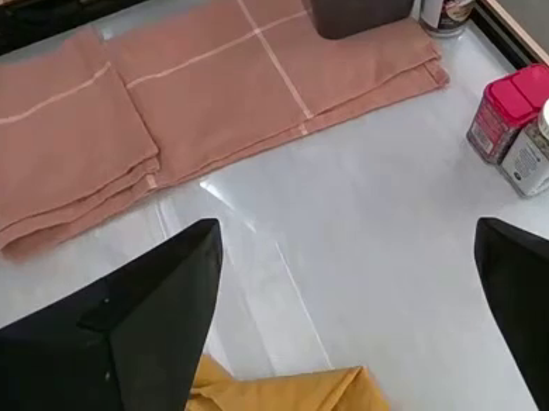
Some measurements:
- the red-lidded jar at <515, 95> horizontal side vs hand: right
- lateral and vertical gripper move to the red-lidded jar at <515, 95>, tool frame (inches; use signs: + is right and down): [6.7, 1.3]
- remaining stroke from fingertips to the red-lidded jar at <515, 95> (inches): 11.8
